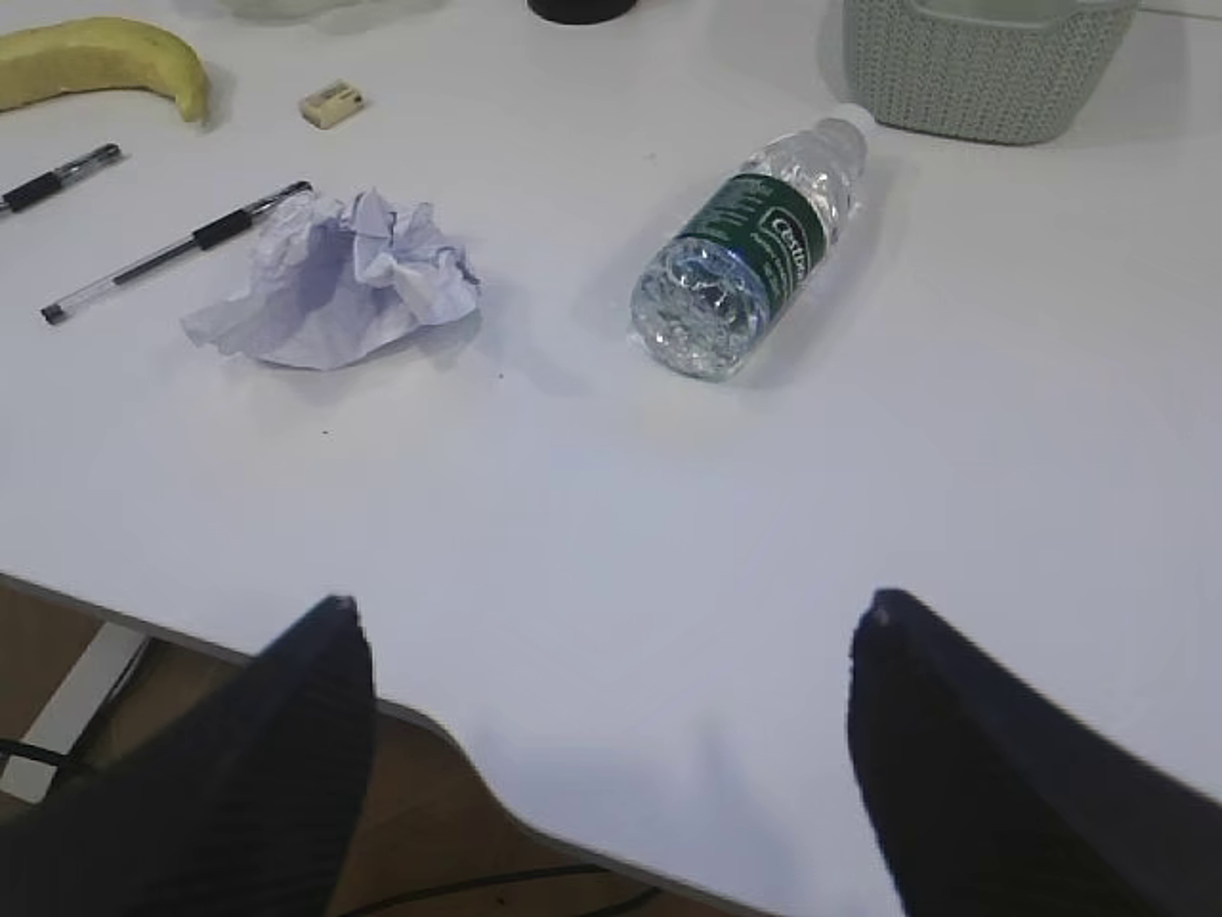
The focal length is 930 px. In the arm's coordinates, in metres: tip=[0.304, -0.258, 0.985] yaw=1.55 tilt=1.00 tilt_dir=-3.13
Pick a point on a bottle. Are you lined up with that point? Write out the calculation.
Bottle: at (728, 276)
Spot straight below the gripper: (633, 869)
Error right in the image: about 0.048 m
Error up in the image: about 0.221 m
Image right, in the arm's axes = (cos(yaw), sin(yaw)) = (cos(1.55), sin(1.55)) = (0.021, 1.000)
Image up, in the arm's axes = (-sin(yaw), cos(yaw)) = (-1.000, 0.021)
Move = error right * image right + error up * image up = 0.048 * (0.021, 1.000) + 0.221 * (-1.000, 0.021) = (-0.220, 0.053) m
New position = tip + move = (0.304, -0.258) + (-0.220, 0.053) = (0.084, -0.205) m
Distance to move = sqrt((-0.220)^2 + 0.053^2) = 0.226 m
Lined up (within 0.02 m)? 0.226 >= 0.02, so no
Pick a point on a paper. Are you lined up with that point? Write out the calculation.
Paper: at (337, 281)
Spot straight below the gripper: (633, 869)
Error right in the image: about -0.130 m
Error up in the image: about 0.252 m
Image right, in the arm's axes = (cos(yaw), sin(yaw)) = (cos(1.55), sin(1.55)) = (0.021, 1.000)
Image up, in the arm's axes = (-sin(yaw), cos(yaw)) = (-1.000, 0.021)
Move = error right * image right + error up * image up = -0.130 * (0.021, 1.000) + 0.252 * (-1.000, 0.021) = (-0.255, -0.125) m
New position = tip + move = (0.304, -0.258) + (-0.255, -0.125) = (0.049, -0.383) m
Distance to move = sqrt((-0.255)^2 + (-0.125)^2) = 0.284 m
Lined up (within 0.02 m)? 0.284 >= 0.02, so no
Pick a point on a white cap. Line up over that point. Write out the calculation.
White cap: at (850, 113)
Spot straight below the gripper: (633, 869)
Error right in the image: about 0.126 m
Error up in the image: about 0.355 m
Image right, in the arm's axes = (cos(yaw), sin(yaw)) = (cos(1.55), sin(1.55)) = (0.021, 1.000)
Image up, in the arm's axes = (-sin(yaw), cos(yaw)) = (-1.000, 0.021)
Move = error right * image right + error up * image up = 0.126 * (0.021, 1.000) + 0.355 * (-1.000, 0.021) = (-0.352, 0.133) m
New position = tip + move = (0.304, -0.258) + (-0.352, 0.133) = (-0.048, -0.125) m
Distance to move = sqrt((-0.352)^2 + 0.133^2) = 0.376 m
Lined up before the move (within 0.02 m)? 0.376 >= 0.02, so no
